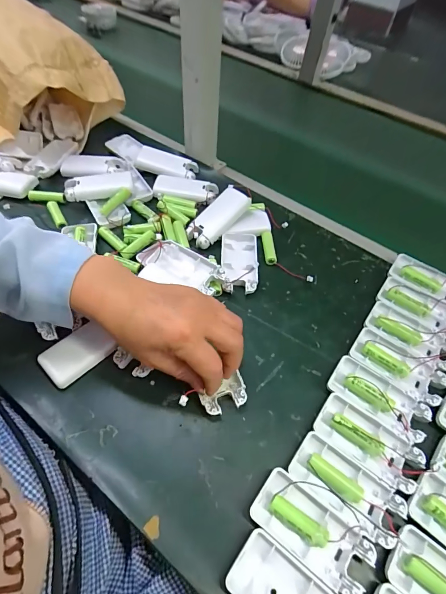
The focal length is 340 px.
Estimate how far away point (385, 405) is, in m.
0.328
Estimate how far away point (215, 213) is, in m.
0.450
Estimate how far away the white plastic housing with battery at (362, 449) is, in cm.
31.0
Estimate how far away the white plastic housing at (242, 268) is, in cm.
42.8
